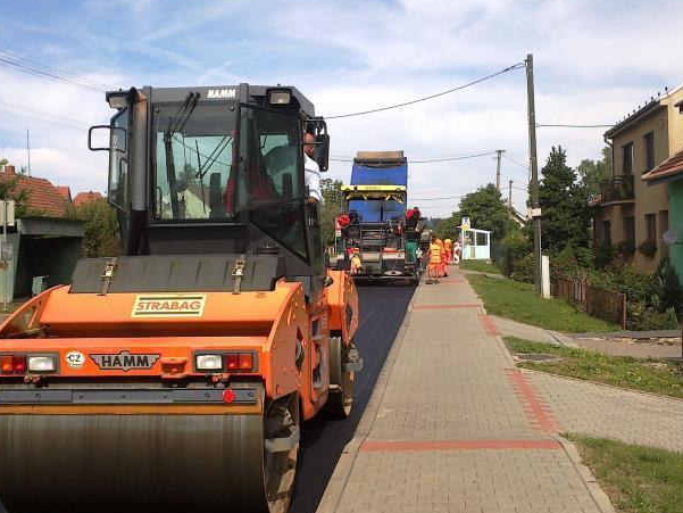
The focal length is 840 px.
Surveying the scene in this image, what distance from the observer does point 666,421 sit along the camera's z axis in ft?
30.1

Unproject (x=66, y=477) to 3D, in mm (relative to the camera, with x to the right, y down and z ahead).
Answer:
(-1597, 1279, 4903)

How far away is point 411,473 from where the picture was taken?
21.0ft

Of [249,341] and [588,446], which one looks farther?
[588,446]

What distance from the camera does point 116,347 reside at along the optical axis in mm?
4826

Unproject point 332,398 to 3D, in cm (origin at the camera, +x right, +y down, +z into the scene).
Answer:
(-9, 138, 821)

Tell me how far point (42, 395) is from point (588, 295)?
20.0 metres

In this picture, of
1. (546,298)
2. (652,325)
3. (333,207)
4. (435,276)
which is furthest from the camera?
(333,207)

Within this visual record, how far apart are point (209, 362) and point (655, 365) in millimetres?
10550

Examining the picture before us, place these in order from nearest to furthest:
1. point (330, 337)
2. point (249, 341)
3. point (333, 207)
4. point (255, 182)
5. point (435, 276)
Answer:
point (249, 341) < point (255, 182) < point (330, 337) < point (435, 276) < point (333, 207)

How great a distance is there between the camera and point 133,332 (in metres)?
5.31

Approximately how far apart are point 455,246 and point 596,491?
45.9 meters

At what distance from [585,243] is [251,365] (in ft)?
107

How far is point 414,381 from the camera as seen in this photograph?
35.3 ft

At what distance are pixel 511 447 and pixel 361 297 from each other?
1756 centimetres

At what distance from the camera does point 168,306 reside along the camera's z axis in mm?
5226

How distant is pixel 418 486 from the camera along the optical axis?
19.8 feet

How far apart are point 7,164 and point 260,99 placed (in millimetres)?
40959

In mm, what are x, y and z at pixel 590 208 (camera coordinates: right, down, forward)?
(10262, -1970, 34785)

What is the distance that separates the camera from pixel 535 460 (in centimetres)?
669

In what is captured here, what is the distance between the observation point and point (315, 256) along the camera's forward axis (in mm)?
7070

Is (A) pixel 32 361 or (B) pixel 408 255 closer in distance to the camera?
(A) pixel 32 361
